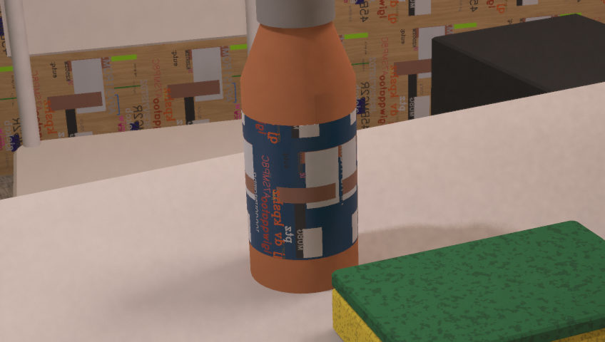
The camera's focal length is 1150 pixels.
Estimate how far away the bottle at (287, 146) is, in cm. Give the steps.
True span ≈ 4.4 cm
Edges: (243, 147), (356, 145)
Apparent span = √((356 - 243)² + (147 - 145)²) = 113 px
Distance from the camera = focal length × true span / apparent span = 1150 × 4.4 / 113 = 44.8 cm
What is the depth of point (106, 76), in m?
2.946
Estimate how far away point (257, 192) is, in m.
0.450
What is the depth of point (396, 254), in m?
0.487
